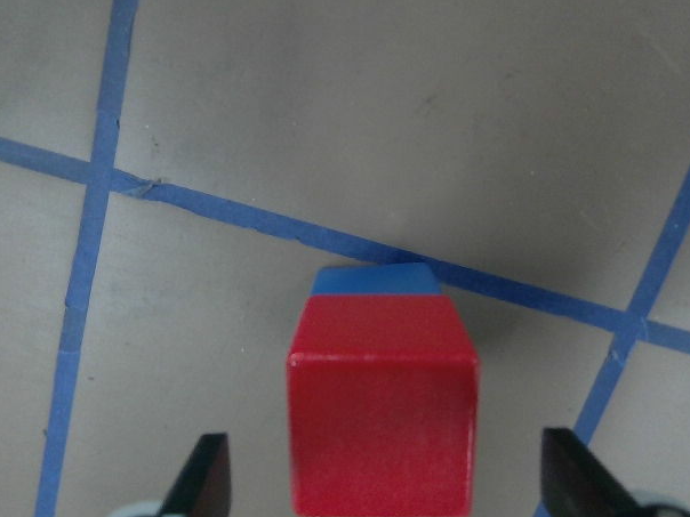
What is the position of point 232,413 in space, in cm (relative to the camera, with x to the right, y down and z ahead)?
(-5.2, 7.2, 24.8)

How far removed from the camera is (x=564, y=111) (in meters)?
0.208

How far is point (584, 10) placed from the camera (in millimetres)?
199

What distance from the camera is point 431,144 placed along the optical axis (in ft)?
0.700

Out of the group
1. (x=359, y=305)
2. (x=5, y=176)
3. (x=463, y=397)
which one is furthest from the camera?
(x=5, y=176)

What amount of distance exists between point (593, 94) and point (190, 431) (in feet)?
0.749

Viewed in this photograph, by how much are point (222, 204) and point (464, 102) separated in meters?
0.107

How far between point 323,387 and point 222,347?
117 millimetres

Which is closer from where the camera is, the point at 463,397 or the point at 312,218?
the point at 463,397

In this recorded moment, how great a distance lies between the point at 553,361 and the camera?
0.772 feet

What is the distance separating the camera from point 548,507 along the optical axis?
0.469 feet

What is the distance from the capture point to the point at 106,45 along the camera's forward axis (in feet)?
0.683

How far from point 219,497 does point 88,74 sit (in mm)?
170

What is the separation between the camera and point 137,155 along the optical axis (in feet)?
0.718

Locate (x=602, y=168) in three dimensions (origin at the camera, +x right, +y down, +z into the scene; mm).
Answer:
(104, -36, 214)

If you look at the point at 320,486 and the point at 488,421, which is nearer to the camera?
the point at 320,486

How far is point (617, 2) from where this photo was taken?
0.198 meters

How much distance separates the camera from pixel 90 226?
22.7cm

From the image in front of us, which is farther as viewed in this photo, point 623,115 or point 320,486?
point 623,115

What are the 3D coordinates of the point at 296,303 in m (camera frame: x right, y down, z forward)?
(-0.021, 0.020, 0.233)

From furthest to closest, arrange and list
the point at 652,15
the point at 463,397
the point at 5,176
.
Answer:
the point at 5,176 → the point at 652,15 → the point at 463,397

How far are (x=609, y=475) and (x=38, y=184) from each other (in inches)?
9.05

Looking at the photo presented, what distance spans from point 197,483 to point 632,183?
19.5 cm
